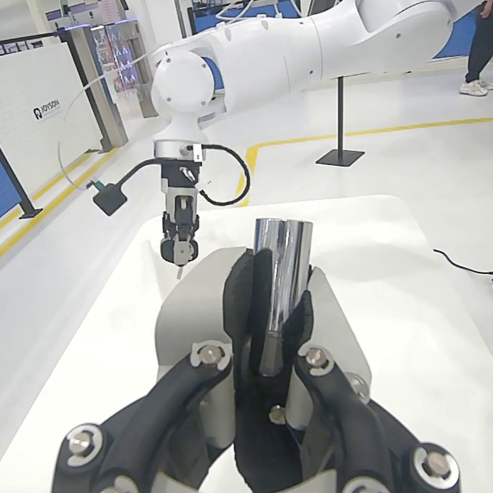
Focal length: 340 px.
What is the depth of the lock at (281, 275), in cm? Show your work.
Physical size ≈ 4.8 cm
Edges: (277, 374), (284, 219)
Apparent size = √((284 - 277)² + (374 - 219)²) = 155 px
Depth = focal length × physical size / apparent size = 340 × 4.8 / 155 = 10.5 cm
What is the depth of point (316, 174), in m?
2.459
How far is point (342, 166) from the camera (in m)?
2.484
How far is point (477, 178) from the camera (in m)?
2.046
